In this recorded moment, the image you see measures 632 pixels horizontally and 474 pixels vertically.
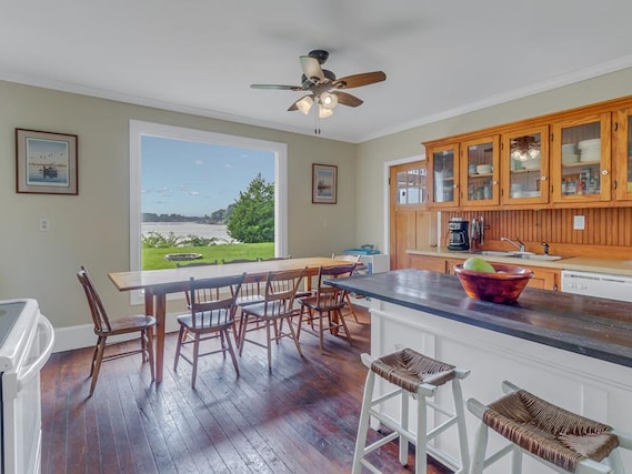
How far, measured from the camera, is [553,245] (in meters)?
3.40

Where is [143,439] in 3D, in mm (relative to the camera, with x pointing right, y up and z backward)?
(-997, -1170, -1983)

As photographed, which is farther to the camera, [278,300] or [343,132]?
[343,132]

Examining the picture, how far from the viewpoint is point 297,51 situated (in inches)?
104

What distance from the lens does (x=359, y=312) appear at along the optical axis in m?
4.69

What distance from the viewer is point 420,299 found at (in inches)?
62.9

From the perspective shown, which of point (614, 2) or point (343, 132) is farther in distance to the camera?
point (343, 132)

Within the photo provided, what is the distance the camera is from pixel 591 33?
2.41 m

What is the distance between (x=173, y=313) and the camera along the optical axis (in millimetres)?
3941

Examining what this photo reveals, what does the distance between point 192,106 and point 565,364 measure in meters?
3.99

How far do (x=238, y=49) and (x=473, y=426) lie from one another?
283 centimetres

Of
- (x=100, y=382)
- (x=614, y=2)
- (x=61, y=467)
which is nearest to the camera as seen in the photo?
(x=61, y=467)

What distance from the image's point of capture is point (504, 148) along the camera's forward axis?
343 cm

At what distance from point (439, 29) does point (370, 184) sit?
3.02 metres

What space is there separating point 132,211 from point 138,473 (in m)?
2.64

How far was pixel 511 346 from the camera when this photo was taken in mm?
1379

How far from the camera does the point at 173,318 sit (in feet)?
12.9

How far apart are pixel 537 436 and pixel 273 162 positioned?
14.2ft

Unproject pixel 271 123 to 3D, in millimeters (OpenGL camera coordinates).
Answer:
(-588, 1498, -4540)

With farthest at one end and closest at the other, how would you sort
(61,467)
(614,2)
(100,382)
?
1. (100,382)
2. (614,2)
3. (61,467)

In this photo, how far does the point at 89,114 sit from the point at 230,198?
1.93 metres

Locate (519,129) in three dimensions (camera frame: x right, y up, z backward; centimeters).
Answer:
(196, 104, -332)

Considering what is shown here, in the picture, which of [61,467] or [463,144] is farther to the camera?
[463,144]
